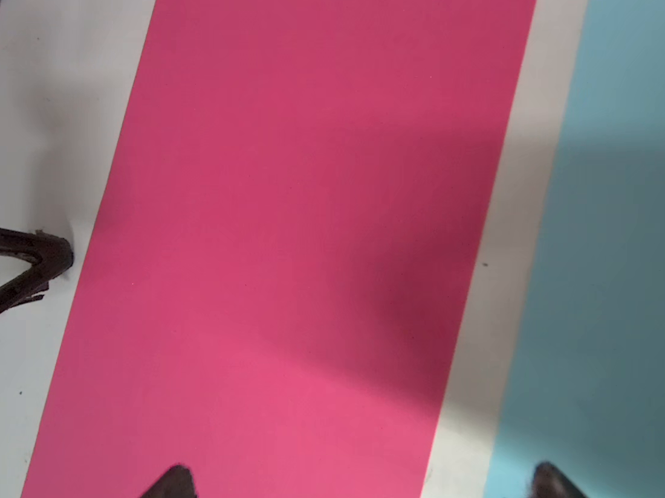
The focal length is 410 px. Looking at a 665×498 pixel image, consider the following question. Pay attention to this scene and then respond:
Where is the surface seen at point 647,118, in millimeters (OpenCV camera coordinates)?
(103, -40, 127)

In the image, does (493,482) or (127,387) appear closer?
(493,482)

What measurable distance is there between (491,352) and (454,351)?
1.3cm

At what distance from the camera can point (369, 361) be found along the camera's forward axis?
0.513 ft

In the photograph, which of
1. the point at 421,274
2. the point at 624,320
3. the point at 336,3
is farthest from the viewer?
the point at 336,3

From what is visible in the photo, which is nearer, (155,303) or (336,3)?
(336,3)

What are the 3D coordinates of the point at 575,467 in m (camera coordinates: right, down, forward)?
(0.075, 0.063, 0.121)

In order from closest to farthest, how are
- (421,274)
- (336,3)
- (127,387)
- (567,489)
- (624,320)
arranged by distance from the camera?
(567,489) < (624,320) < (421,274) < (336,3) < (127,387)

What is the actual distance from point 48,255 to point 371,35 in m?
0.203

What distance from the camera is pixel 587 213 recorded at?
0.428 feet

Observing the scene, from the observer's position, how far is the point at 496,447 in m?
0.132

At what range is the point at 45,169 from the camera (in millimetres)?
278

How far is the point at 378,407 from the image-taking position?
0.152m

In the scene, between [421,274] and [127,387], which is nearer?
[421,274]

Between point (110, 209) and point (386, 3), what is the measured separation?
180 millimetres

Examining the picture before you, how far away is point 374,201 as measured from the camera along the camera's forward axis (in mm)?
166

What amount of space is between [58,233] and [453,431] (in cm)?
25.1

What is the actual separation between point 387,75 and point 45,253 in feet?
0.665

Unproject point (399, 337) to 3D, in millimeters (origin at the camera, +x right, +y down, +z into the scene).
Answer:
(26, 31, 153)

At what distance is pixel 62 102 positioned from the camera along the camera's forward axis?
28.1 cm

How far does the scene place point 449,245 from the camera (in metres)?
0.149

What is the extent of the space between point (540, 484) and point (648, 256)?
79 millimetres

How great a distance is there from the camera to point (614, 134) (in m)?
0.130
